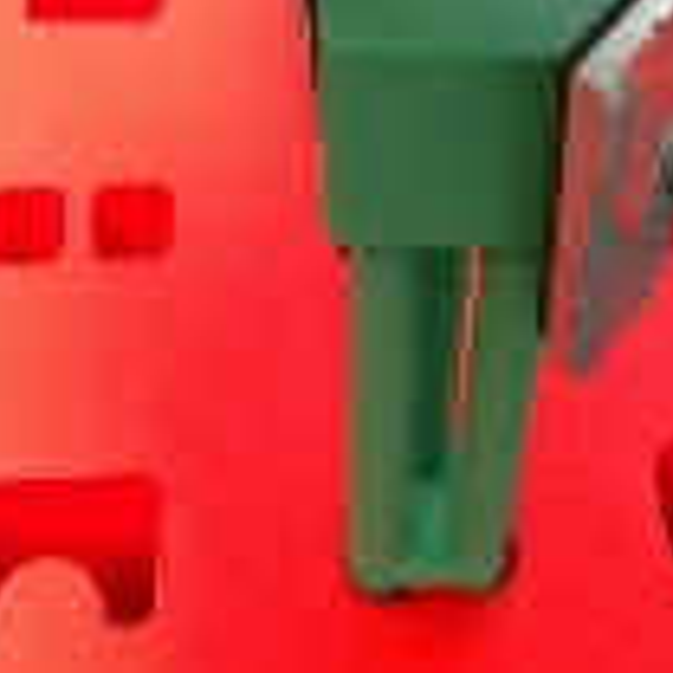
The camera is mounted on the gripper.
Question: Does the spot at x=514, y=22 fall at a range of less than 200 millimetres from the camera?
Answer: yes

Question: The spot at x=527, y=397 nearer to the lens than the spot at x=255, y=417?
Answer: yes

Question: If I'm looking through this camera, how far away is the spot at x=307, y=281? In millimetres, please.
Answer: 236

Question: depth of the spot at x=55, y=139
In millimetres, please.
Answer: 255

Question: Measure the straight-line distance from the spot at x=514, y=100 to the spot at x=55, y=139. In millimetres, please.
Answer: 159

